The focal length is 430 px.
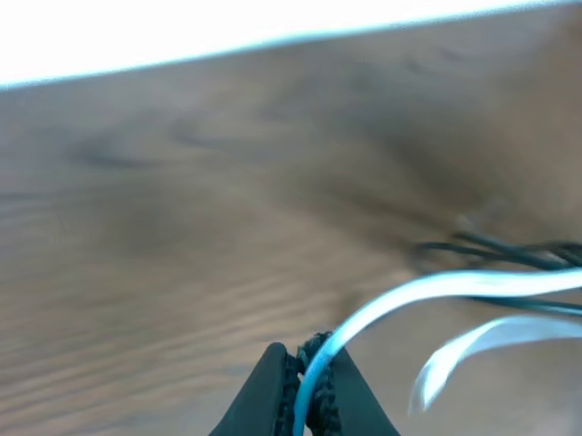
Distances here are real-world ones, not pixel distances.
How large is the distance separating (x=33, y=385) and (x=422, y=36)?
0.63 meters

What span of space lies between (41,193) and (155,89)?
0.533ft

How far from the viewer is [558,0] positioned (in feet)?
2.52

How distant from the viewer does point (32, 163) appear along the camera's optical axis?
40.5cm

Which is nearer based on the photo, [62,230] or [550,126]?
[62,230]

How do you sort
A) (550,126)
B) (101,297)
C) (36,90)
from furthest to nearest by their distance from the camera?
(550,126) → (36,90) → (101,297)

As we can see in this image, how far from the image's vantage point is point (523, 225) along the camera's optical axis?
50.7 cm

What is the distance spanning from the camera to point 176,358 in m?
0.36

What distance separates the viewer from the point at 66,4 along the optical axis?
15.36 inches

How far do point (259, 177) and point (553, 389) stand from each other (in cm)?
36.9

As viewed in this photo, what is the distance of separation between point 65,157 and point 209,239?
0.16 metres

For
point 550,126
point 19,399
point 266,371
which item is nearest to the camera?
point 266,371

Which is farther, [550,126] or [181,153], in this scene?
[550,126]

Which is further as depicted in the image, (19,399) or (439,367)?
(439,367)

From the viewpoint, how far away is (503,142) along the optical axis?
0.56 meters

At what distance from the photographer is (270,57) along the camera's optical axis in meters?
0.53

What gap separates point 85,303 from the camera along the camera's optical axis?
361 millimetres

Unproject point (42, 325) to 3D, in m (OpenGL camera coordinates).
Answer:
(-0.197, -0.086, -0.347)

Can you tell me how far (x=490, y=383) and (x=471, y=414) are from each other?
38 millimetres

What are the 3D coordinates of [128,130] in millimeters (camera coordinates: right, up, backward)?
(-164, 90, -443)

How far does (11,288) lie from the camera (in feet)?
1.16

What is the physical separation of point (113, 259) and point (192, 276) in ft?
0.23

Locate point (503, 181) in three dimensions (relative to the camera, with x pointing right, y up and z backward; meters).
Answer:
(0.269, 0.046, -0.532)
